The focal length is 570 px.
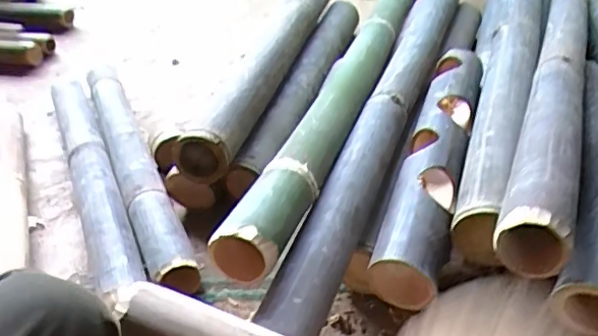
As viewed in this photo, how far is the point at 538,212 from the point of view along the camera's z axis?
1.593 ft

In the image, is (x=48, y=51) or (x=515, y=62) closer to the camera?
(x=515, y=62)

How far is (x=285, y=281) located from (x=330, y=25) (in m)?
0.74

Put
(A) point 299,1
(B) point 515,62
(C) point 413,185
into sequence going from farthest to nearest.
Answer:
(A) point 299,1
(B) point 515,62
(C) point 413,185

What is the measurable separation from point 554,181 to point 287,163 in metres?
0.27

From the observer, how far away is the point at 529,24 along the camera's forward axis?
96.9 cm

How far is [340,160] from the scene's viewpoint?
709mm

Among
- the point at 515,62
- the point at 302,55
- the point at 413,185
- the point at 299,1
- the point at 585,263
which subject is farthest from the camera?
the point at 299,1

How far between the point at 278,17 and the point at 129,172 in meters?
0.77

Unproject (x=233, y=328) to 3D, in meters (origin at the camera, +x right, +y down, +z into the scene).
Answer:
(-0.051, 0.125, 0.447)

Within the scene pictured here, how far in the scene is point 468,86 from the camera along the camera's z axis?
847 millimetres

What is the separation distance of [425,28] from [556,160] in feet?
1.60

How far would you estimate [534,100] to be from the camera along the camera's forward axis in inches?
28.12

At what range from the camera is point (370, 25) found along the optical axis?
108.2 cm

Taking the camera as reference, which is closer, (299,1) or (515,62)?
(515,62)

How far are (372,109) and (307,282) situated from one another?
34.1cm

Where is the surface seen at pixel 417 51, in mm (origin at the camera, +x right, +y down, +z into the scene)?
(193, -190, 930)

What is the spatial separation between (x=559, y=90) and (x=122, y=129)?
2.138 ft

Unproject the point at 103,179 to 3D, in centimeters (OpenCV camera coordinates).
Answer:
(-28.1, 1.7, 82.1)

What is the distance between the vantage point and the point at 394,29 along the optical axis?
1126 millimetres

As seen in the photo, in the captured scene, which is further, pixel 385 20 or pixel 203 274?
pixel 385 20

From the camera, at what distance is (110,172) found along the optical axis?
0.82 meters

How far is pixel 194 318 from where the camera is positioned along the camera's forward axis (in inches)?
17.54
